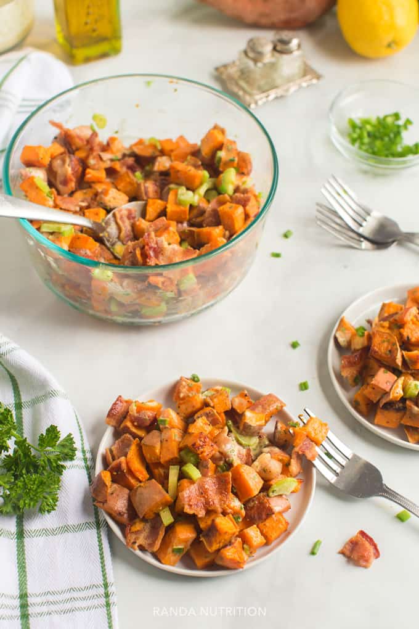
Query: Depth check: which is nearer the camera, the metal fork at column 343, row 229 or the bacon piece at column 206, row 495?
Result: bacon piece
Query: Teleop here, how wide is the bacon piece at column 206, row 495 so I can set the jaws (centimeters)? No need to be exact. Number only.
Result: 3
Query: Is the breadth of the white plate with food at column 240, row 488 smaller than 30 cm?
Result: Yes.
